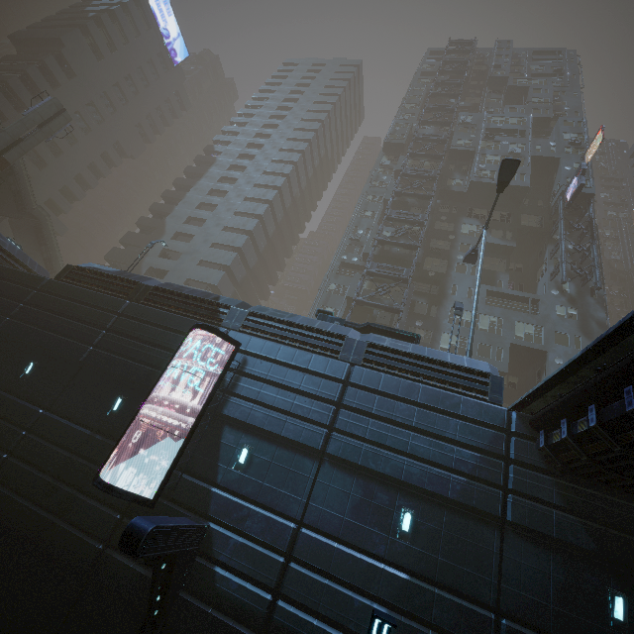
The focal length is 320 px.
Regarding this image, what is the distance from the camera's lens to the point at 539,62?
54781mm

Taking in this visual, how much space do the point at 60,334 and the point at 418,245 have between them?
28881mm

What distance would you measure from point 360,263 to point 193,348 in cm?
2406

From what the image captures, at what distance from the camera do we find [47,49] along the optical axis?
43562 millimetres

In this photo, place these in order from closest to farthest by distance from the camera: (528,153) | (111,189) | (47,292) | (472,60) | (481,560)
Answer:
1. (481,560)
2. (47,292)
3. (528,153)
4. (472,60)
5. (111,189)

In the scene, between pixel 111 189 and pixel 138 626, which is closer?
pixel 138 626

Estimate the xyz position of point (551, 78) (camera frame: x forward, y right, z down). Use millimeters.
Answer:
(48531, 35868, -36474)

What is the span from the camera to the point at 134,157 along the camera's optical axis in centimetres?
5600

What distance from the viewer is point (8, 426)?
13.4 m

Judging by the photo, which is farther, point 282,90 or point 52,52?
point 282,90

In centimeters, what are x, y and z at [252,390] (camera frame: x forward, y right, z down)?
(1302, -266, 303)

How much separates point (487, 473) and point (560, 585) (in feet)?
10.3

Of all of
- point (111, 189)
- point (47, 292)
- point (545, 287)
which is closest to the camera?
point (47, 292)

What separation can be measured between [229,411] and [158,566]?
508 centimetres

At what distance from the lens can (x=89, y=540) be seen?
35.4 ft

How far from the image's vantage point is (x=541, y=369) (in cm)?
2764

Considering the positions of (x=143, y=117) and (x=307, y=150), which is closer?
(x=307, y=150)

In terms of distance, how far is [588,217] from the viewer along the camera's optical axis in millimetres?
31797

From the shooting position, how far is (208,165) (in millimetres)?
49750

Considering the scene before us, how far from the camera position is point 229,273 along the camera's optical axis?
1516 inches

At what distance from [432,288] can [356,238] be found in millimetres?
10294

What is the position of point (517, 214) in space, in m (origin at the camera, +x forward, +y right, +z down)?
(36.12, 22.86, -11.68)

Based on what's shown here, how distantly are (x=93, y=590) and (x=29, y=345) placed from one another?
466 inches
